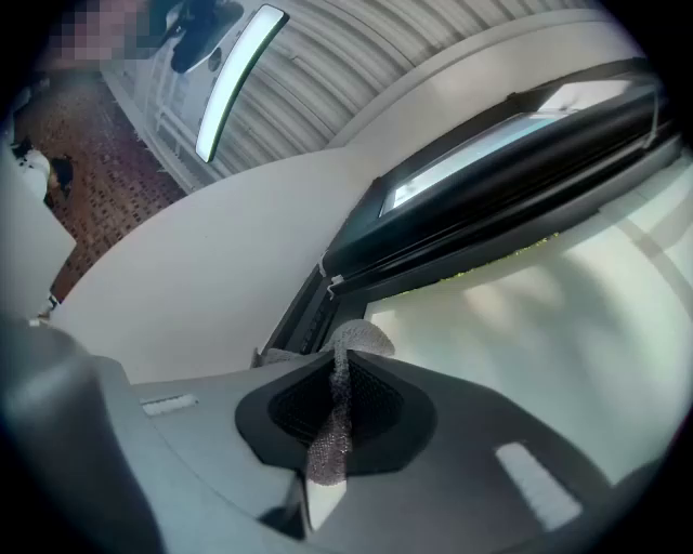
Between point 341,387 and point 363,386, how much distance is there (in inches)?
0.72

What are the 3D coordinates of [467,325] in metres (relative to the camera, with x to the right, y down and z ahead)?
(0.138, 0.059, 0.157)

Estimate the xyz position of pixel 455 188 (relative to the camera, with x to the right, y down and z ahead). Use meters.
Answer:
(0.125, -0.096, 0.153)

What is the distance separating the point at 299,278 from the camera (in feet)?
1.096

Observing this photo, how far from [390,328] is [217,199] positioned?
0.375 m

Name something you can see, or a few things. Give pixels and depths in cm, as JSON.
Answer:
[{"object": "cloth", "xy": [336, 417], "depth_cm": 9.1}]

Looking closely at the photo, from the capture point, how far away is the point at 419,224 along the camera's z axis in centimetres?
18.7

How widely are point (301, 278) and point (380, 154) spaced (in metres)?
0.871

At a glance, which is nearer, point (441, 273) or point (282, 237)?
point (441, 273)

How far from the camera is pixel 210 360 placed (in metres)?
0.173

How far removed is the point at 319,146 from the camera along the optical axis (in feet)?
3.824

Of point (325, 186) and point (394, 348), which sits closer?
point (394, 348)

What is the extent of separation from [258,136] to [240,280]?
1.688 m

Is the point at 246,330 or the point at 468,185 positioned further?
the point at 246,330

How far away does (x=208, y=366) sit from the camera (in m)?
0.168

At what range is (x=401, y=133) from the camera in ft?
2.228

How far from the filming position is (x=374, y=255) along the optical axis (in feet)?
0.769

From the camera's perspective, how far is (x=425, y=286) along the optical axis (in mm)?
240
